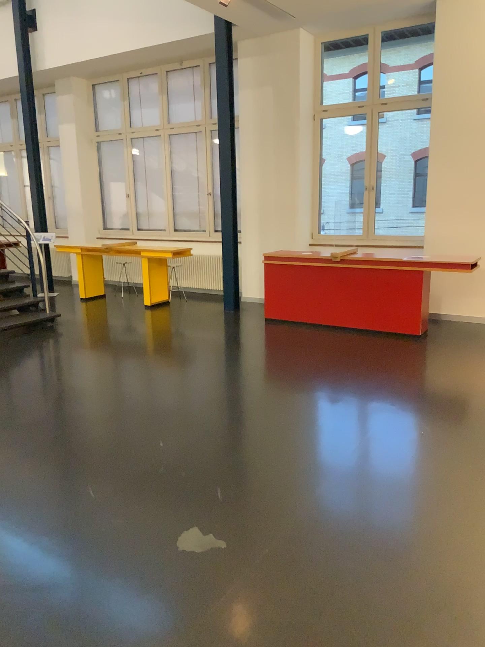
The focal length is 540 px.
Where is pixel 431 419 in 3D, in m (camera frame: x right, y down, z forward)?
(1.35, 0.73, 3.80)

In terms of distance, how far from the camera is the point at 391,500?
281 cm

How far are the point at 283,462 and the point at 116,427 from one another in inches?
49.8

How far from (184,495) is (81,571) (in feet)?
2.37

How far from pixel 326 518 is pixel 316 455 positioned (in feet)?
2.26

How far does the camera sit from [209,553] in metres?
2.43

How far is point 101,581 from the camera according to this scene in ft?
7.40

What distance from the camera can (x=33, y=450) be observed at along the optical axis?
11.4 feet

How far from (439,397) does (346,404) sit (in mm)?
746

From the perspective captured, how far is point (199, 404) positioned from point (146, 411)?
419 millimetres

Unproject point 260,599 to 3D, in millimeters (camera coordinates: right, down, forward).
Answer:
(74, 1123, 2137)

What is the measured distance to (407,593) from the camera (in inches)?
85.0

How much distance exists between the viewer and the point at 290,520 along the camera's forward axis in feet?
8.75

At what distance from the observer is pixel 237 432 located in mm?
3719

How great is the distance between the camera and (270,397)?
4.37 m

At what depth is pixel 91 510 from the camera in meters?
2.78

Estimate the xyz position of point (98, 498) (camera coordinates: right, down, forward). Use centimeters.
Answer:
(-77, 98, 289)
